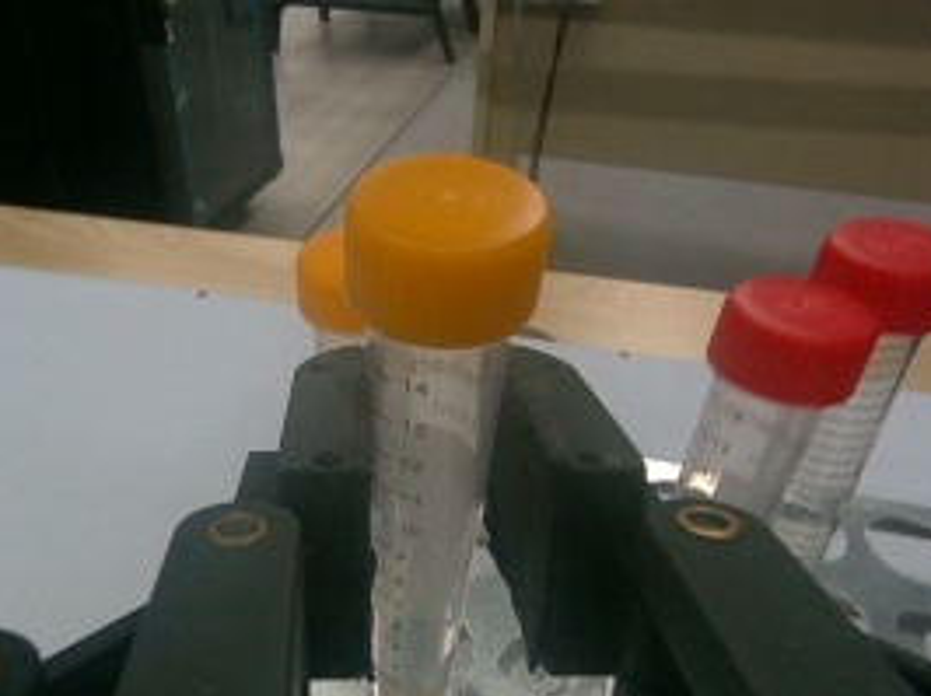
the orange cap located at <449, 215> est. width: 0.019 m
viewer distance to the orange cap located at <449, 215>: 0.071 m
